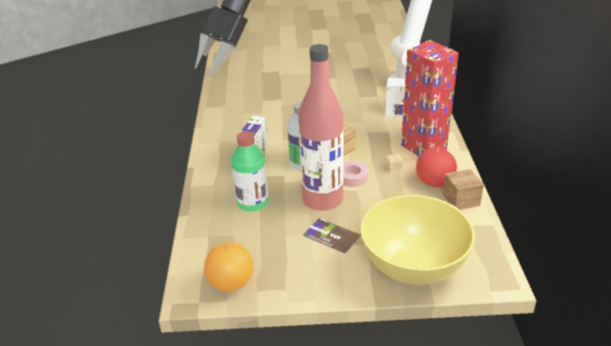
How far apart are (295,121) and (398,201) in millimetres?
263

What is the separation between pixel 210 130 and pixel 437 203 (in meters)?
0.559

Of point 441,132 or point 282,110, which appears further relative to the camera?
point 282,110

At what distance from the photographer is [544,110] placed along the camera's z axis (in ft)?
5.559

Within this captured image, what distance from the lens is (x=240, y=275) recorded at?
95.0 centimetres

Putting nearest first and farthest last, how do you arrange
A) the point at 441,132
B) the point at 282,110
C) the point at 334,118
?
1. the point at 334,118
2. the point at 441,132
3. the point at 282,110

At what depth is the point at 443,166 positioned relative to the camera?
1.136m

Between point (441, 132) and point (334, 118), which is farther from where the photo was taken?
point (441, 132)

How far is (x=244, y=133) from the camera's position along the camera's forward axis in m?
1.088

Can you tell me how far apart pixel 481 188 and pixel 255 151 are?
0.400 m

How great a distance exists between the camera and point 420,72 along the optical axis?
116.1 centimetres

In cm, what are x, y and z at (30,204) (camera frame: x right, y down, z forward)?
(-115.7, 13.1, 261.8)

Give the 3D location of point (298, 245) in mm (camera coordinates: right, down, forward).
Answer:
(-13, 123, 1066)

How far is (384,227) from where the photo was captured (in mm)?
1047

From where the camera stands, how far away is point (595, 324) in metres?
1.475

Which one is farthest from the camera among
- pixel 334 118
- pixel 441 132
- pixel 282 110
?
pixel 282 110

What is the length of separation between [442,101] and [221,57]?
1.439 feet

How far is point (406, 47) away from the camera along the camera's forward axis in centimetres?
138.2

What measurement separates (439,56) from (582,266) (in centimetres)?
71.9

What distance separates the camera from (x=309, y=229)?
1096 mm

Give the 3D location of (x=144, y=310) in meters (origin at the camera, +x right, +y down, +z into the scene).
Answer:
(-0.547, 0.466, 2.127)

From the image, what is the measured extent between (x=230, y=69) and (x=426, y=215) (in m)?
0.753
